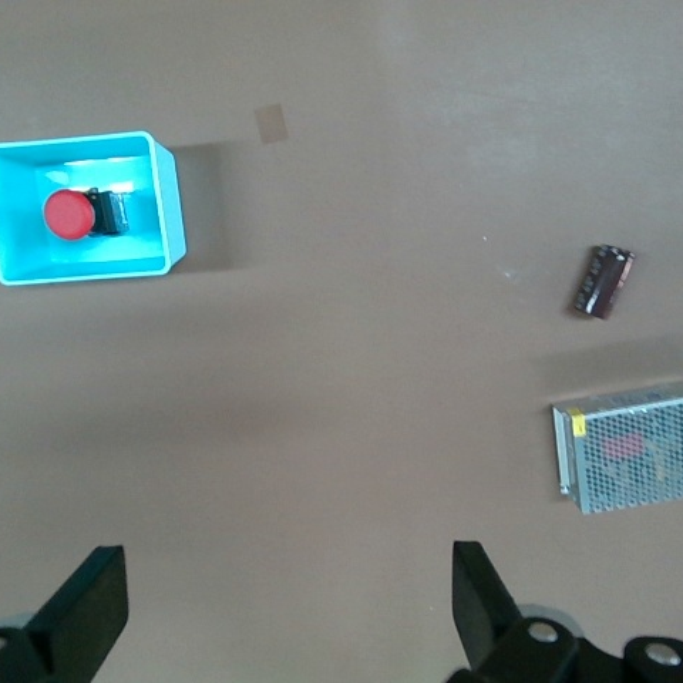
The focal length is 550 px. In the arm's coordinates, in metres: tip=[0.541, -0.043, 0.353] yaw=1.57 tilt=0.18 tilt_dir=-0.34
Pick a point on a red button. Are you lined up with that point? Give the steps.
Red button: pixel (69, 215)
Spot straight below the gripper: (339, 315)
Offset right in the picture ≈ -0.202 m
Offset up in the picture ≈ 0.096 m
Picture right, in the arm's axes = (cos(yaw), sin(yaw)) = (cos(1.57), sin(1.57)) = (0.001, 1.000)
Picture up, in the arm's axes = (-sin(yaw), cos(yaw)) = (-1.000, 0.001)
Move = offset right * picture right + offset up * picture up = -0.202 * (0.001, 1.000) + 0.096 * (-1.000, 0.001) = (-0.096, -0.202) m
Goal = tip + move = (0.541, -0.043) + (-0.096, -0.202) = (0.445, -0.245) m
Length of the move = sqrt((-0.096)^2 + (-0.202)^2) = 0.224 m
Lined up (within 0.02 m)? 0.224 >= 0.02, so no
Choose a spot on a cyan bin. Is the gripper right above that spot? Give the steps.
Cyan bin: pixel (170, 215)
Spot straight below the gripper: (339, 315)
Offset right in the picture ≈ -0.136 m
Offset up in the picture ≈ 0.094 m
Picture right, in the arm's axes = (cos(yaw), sin(yaw)) = (cos(1.57), sin(1.57)) = (0.001, 1.000)
Picture up, in the arm's axes = (-sin(yaw), cos(yaw)) = (-1.000, 0.001)
Move = offset right * picture right + offset up * picture up = -0.136 * (0.001, 1.000) + 0.094 * (-1.000, 0.001) = (-0.094, -0.136) m
Goal = tip + move = (0.541, -0.043) + (-0.094, -0.136) = (0.447, -0.179) m
Length of the move = sqrt((-0.094)^2 + (-0.136)^2) = 0.165 m
Lined up (within 0.02 m)? 0.165 >= 0.02, so no
